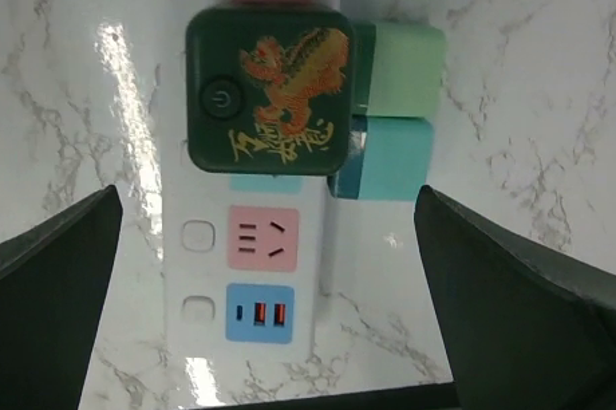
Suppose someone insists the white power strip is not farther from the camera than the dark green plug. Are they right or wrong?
wrong
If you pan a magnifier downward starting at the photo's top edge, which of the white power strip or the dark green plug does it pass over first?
the dark green plug
